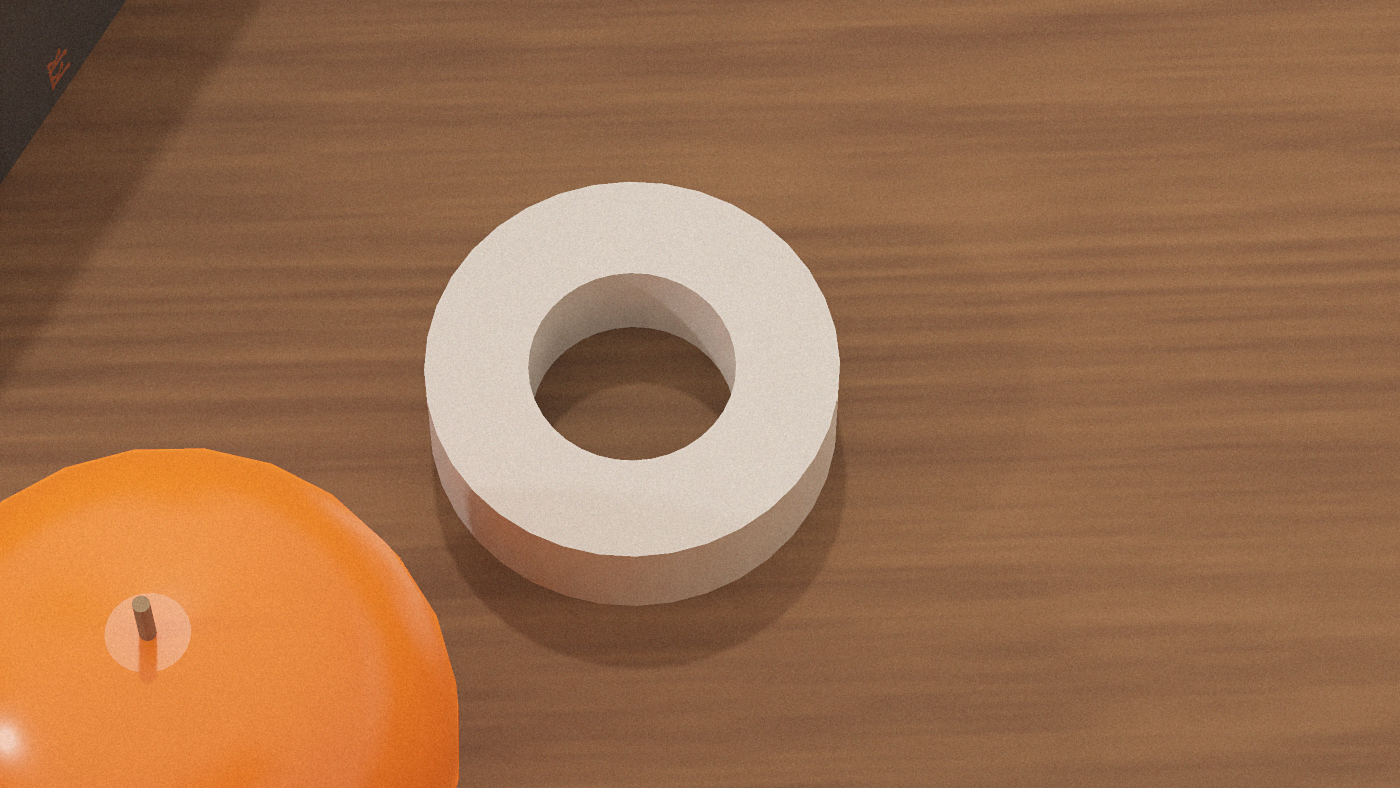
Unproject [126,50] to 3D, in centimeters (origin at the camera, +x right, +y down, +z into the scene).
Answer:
(-9.3, -5.6, 87.0)

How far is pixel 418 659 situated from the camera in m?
0.762

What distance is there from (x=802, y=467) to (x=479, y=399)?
0.051 meters

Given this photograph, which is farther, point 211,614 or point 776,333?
point 776,333

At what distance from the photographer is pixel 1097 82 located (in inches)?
34.17

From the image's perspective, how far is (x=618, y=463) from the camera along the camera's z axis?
81.8 cm

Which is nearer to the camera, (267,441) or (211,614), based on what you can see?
(211,614)

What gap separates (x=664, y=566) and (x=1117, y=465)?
0.076 meters

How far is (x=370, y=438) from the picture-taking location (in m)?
0.840

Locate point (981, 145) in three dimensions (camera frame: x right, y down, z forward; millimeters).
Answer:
(45, -40, 863)

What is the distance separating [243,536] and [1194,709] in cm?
15.8

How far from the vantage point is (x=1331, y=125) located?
2.836ft

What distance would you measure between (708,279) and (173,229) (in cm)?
8.9

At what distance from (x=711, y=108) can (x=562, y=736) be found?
4.38 inches

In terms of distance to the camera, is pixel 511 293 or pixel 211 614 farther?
pixel 511 293

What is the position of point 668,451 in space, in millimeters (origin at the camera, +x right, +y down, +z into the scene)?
(-5, 9, 840)

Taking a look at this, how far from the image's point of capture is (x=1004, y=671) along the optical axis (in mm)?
824

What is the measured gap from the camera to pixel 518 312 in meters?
0.829

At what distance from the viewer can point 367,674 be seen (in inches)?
29.59

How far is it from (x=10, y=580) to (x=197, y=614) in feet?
0.093

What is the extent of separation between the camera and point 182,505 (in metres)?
0.756
